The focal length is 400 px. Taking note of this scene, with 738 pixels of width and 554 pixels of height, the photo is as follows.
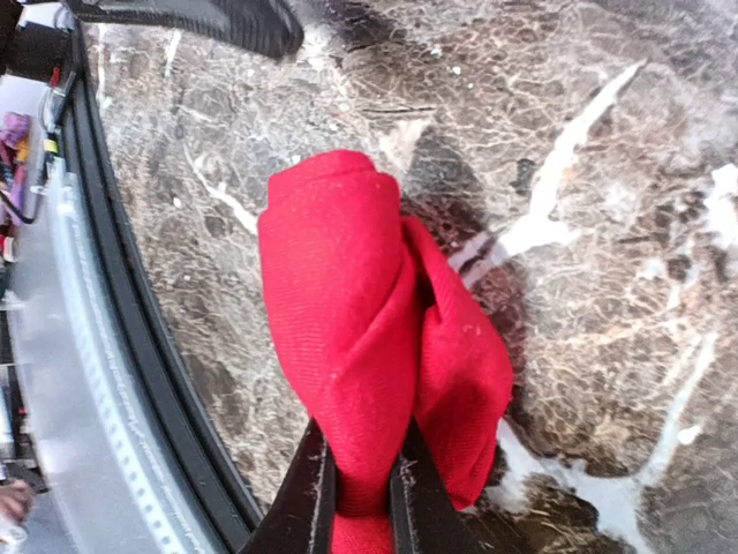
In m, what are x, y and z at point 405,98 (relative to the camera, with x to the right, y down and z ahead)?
(0.013, -0.047, 0.097)

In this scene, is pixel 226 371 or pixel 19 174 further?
pixel 19 174

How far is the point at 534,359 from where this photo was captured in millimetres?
80

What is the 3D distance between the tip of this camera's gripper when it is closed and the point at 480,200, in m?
0.055

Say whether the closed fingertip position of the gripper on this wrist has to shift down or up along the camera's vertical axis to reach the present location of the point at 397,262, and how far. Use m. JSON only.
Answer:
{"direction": "up", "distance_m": 0.033}

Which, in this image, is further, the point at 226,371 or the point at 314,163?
the point at 226,371

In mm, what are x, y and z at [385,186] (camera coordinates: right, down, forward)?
(5, -17, 72)

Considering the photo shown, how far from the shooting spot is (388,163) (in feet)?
0.329

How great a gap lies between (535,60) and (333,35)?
0.212 ft

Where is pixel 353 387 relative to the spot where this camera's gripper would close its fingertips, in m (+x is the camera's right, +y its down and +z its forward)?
(-0.002, -0.012, -0.017)

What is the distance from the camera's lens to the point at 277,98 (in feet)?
0.403

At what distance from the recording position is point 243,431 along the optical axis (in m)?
0.134

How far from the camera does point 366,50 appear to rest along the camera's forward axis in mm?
103

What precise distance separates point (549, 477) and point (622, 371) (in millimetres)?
30

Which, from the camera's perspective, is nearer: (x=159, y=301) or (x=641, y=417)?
(x=641, y=417)

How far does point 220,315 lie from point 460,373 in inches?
3.82

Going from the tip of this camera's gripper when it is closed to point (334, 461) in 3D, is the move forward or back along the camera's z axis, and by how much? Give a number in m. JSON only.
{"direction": "back", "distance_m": 0.020}

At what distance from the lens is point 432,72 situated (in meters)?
0.092

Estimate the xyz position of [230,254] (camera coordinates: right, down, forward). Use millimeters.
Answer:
(-45, -8, 136)

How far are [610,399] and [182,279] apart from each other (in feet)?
0.507

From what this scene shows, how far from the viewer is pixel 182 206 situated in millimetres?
154

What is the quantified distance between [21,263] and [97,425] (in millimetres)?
342

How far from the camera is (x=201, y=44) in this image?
5.98 inches

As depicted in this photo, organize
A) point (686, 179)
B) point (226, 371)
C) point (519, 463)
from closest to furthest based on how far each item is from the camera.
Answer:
1. point (686, 179)
2. point (519, 463)
3. point (226, 371)

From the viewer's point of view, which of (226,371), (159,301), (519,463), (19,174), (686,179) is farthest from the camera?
(19,174)

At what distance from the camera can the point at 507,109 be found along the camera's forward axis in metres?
0.082

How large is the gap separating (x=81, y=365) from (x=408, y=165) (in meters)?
0.270
